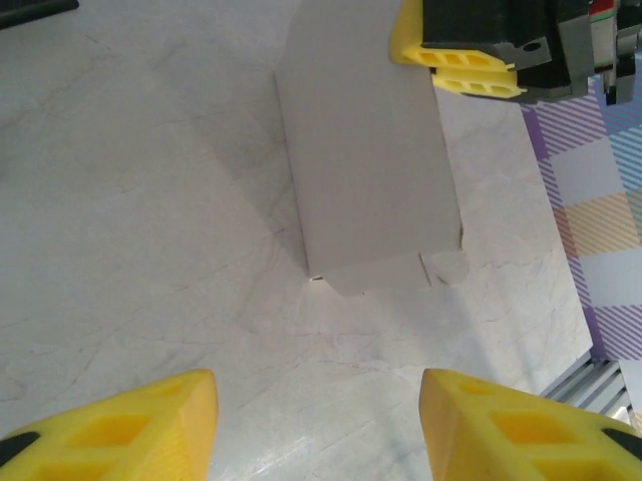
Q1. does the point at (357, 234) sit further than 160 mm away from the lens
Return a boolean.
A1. True

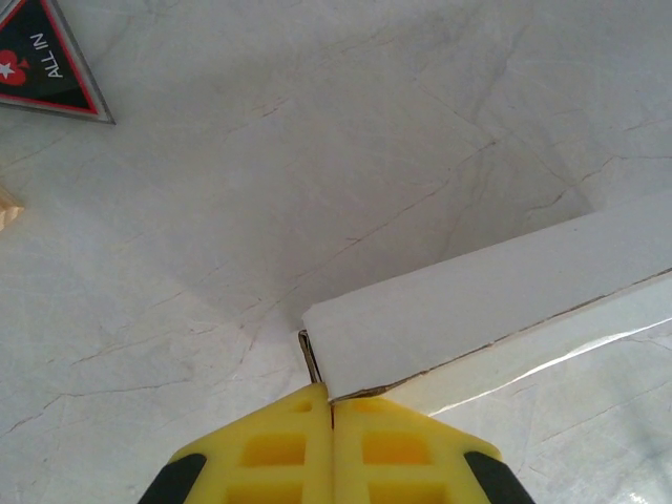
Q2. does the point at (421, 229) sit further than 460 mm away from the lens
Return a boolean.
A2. False

